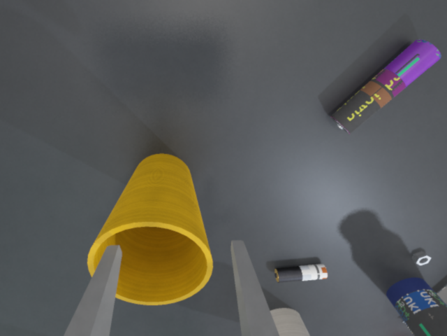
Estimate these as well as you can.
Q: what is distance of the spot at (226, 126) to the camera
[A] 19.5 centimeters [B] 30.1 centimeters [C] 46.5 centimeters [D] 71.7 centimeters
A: [A] 19.5 centimeters
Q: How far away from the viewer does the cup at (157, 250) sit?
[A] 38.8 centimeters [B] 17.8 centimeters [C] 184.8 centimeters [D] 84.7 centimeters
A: [B] 17.8 centimeters
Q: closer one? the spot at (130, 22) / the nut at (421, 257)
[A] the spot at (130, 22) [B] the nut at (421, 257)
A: [A] the spot at (130, 22)
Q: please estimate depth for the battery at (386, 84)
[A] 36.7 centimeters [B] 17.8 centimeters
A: [B] 17.8 centimeters
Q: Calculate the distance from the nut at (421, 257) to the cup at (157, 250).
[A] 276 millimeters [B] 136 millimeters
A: [A] 276 millimeters
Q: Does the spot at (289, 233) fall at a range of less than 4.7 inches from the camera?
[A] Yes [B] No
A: [B] No
